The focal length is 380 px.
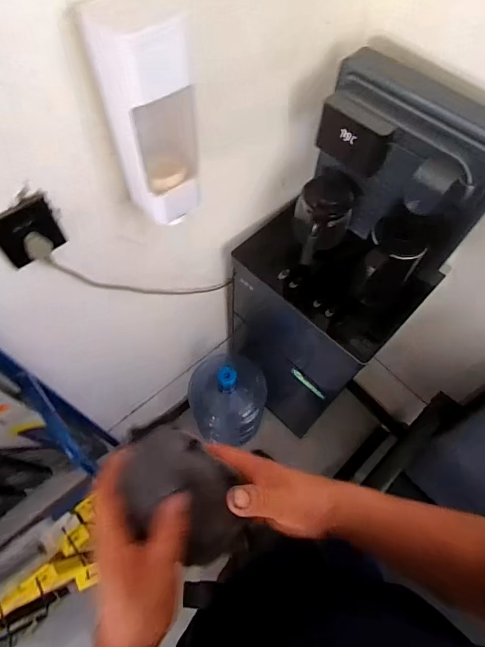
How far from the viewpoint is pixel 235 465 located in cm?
37.0

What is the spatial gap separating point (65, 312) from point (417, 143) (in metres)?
0.737

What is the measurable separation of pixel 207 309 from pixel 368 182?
52.5 cm

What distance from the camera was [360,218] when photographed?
2.903ft

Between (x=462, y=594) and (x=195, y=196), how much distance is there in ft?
1.872

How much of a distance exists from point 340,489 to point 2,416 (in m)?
0.562

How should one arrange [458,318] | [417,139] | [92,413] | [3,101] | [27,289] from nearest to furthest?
1. [3,101]
2. [417,139]
3. [27,289]
4. [92,413]
5. [458,318]

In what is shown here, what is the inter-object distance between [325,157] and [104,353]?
68.4 cm

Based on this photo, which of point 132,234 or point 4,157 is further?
point 132,234

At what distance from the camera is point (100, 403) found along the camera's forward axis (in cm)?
94.9

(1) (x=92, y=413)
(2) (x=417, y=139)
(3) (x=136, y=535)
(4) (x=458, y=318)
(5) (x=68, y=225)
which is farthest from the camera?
(4) (x=458, y=318)

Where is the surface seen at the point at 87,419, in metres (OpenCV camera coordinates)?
(-0.382, 0.235, 0.942)

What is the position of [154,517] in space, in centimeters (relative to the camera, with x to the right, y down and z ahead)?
(-7.1, 15.7, 31.0)

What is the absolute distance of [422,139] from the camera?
0.632 meters

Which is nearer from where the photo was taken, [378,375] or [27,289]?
[27,289]

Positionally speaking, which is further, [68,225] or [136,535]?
[68,225]

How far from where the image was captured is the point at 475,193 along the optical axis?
2.113 feet

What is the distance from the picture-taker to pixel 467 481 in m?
1.009

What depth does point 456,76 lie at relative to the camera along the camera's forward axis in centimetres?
68.2

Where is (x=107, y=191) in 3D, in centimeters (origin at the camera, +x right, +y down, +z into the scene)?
(-20.5, -20.0, 58.1)

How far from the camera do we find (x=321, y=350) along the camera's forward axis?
1.061 m

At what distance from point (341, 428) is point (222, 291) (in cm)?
78.0

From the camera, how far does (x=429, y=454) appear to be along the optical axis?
105.0 centimetres
